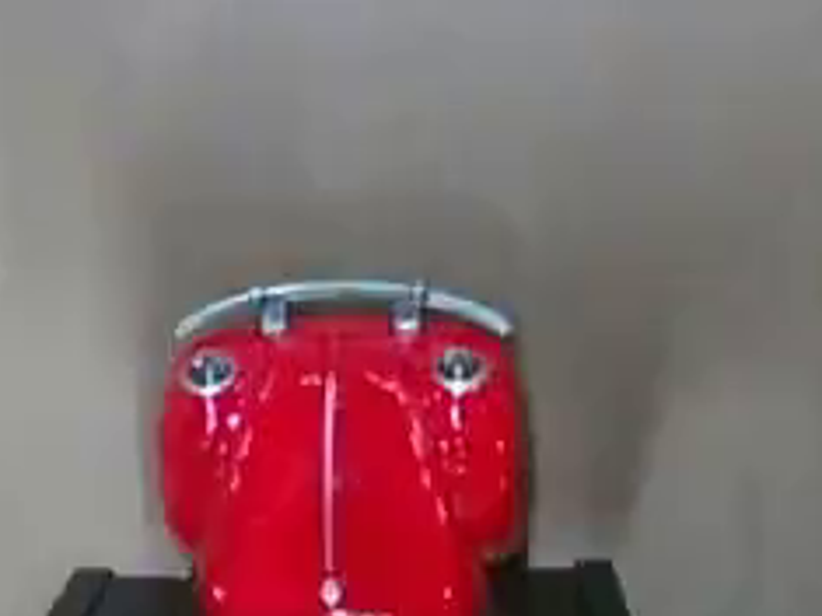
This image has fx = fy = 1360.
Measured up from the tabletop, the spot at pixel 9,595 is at 0.0 in.
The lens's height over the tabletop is 7.1 in.
